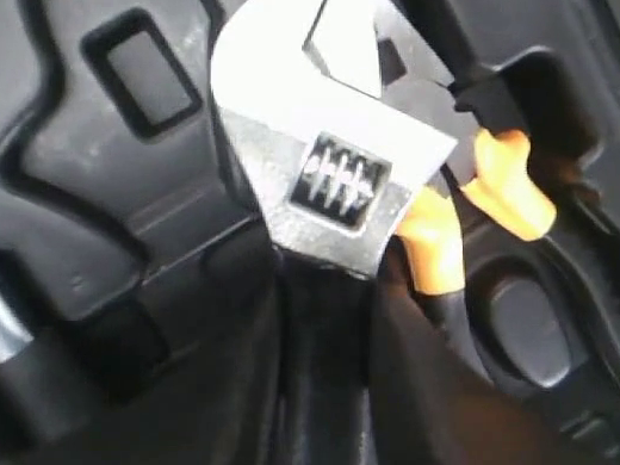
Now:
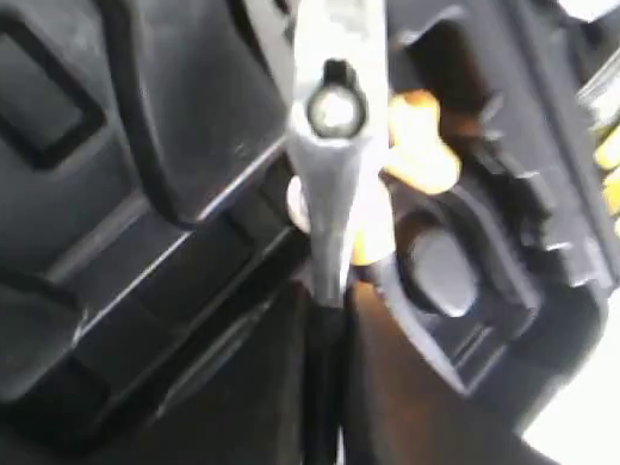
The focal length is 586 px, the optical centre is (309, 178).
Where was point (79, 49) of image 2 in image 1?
[189, 46]
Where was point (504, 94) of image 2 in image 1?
[607, 142]
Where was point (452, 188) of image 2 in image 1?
[548, 238]
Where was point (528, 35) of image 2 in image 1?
out of view
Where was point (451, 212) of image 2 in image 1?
[551, 269]
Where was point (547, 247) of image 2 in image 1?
out of view
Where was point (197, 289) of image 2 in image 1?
[265, 279]
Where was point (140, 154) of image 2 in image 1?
[220, 137]
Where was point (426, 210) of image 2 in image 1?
[521, 260]
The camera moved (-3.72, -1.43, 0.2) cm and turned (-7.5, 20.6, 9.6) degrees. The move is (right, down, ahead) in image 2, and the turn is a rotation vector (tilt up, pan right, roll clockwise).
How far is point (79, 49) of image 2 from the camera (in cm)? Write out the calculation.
Same point in image 1: (189, 46)
Lens distortion: small
With the camera's turn undone = (189, 46) rotated by (7.5, -20.6, -9.6) degrees = (-104, -21)
Disparity in x = -104 - 79 = -183 px
Pixels from centre = -104 - 309 = -413 px
Depth = (focal length * move right - pixels from centre * move ahead) / disparity = (586 * (-3.72) - (-413) * 0.2) / (-183) = (-2179.92 - (-82.6)) / (-183) = -2097.32 / (-183) = 11.5 cm
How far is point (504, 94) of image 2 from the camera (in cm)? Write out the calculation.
Same point in image 1: (607, 142)
Lens distortion: small
With the camera's turn undone = (607, 142) rotated by (7.5, -20.6, -9.6) degrees = (363, 43)
Disparity in x = 363 - 504 = -141 px
Pixels from centre = 363 - 309 = 54 px
Depth = (focal length * move right - pixels from centre * move ahead) / disparity = (586 * (-3.72) - 54 * 0.2) / (-141) = (-2179.92 - 10.8) / (-141) = -2190.72 / (-141) = 15.5 cm
